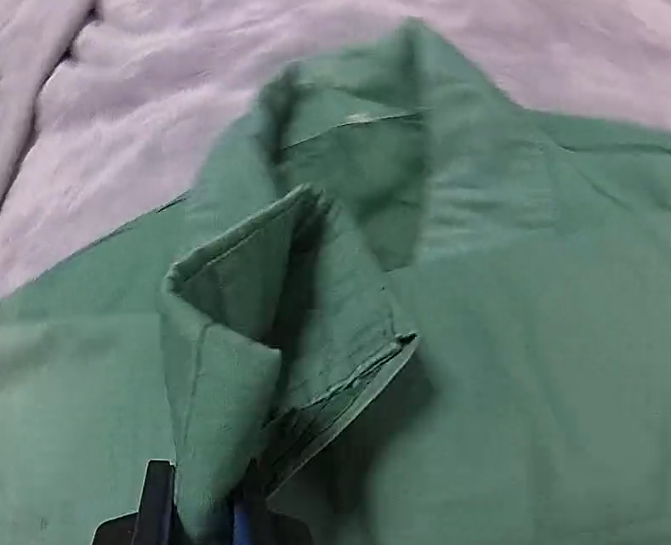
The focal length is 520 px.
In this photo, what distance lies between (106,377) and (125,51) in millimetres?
301

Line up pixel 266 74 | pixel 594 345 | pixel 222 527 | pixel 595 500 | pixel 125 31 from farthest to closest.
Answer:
pixel 125 31
pixel 266 74
pixel 594 345
pixel 595 500
pixel 222 527

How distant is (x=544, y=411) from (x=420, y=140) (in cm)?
11.5

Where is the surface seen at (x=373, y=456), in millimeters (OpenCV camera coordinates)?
(13, 55, 152)

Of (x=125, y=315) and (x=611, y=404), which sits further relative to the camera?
(x=125, y=315)

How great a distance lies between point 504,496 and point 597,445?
3.6 cm

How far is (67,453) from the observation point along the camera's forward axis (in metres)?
0.19

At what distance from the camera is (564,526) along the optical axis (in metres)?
0.13

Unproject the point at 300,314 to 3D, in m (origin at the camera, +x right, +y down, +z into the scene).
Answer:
(-0.010, 0.012, 0.154)

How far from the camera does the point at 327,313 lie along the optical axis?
15.3 centimetres

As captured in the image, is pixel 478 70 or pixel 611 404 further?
pixel 478 70

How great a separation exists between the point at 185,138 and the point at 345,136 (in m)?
0.11

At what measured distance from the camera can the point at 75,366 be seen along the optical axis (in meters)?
0.21

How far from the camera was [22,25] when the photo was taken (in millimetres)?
451

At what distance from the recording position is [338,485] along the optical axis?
0.15 metres

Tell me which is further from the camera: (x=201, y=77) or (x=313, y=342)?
(x=201, y=77)

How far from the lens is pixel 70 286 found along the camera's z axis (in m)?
0.24

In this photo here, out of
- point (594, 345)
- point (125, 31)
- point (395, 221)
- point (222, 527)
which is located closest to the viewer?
point (222, 527)

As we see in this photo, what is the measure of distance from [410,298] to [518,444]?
6.1 cm

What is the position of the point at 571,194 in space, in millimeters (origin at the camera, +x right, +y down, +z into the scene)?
(97, -33, 192)

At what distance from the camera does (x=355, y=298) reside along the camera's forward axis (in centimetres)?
15.3

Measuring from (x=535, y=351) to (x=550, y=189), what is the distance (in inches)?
2.72

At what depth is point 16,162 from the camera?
350mm
